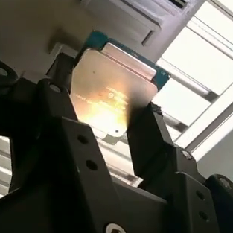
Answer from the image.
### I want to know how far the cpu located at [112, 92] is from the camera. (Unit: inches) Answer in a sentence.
The cpu located at [112, 92] has a depth from the camera of 5.5 inches.

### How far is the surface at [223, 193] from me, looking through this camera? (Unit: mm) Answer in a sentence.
The camera is separated from the surface at [223, 193] by 110 millimetres.

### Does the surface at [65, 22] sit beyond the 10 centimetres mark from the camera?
Yes

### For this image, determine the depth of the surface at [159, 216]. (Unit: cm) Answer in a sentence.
The surface at [159, 216] has a depth from the camera of 8.7 centimetres.

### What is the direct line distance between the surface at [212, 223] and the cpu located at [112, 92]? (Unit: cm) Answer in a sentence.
The direct distance between the surface at [212, 223] and the cpu located at [112, 92] works out to 7.4 centimetres.

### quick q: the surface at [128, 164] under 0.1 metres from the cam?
No

